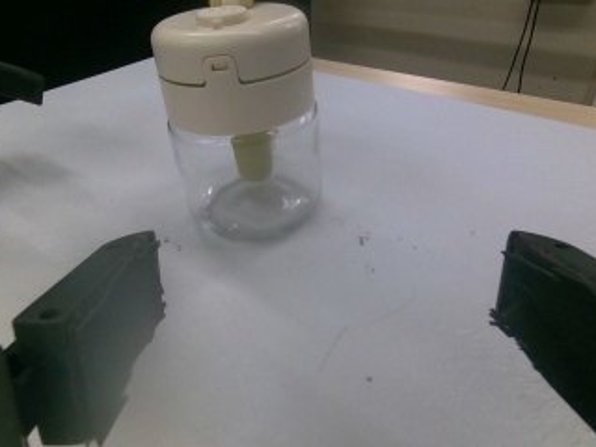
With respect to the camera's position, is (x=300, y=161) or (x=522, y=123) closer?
(x=300, y=161)

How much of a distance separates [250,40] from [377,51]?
153.8 centimetres

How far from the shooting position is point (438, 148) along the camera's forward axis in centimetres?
31.2

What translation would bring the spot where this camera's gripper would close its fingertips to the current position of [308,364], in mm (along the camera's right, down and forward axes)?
(-3, 54, 60)

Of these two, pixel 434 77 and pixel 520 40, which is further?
pixel 434 77

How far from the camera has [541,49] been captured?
1.233 m

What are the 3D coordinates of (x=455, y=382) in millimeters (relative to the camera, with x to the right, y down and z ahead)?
(63, 63, 162)

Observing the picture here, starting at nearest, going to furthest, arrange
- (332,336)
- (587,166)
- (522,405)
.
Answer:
(522,405) → (332,336) → (587,166)

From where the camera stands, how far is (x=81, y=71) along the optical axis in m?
0.781

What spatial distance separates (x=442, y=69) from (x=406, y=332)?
147.4cm

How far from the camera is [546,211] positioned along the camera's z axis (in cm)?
24.3

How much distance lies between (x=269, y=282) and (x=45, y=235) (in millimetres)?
157

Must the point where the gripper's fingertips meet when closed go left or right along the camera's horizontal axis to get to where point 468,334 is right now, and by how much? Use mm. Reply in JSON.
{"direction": "right", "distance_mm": 68}

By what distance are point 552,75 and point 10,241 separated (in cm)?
146.6

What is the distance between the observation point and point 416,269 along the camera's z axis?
213 mm

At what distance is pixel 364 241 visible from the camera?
0.766 feet

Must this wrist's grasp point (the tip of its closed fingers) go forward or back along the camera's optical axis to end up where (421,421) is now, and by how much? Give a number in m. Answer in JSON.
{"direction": "forward", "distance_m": 0.038}

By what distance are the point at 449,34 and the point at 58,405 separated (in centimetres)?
156.7

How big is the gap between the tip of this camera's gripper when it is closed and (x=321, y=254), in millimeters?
116

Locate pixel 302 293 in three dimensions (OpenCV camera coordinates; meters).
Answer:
(0.002, 0.035, 0.205)

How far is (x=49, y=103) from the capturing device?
46.0 cm

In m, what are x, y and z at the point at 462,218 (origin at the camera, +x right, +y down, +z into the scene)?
(0.098, -0.003, 0.243)

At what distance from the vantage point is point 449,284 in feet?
0.666

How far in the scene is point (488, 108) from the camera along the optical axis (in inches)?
14.20

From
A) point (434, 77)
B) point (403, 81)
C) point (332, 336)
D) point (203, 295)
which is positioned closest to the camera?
point (332, 336)

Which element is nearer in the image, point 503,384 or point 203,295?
point 503,384

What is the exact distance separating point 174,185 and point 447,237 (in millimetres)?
191
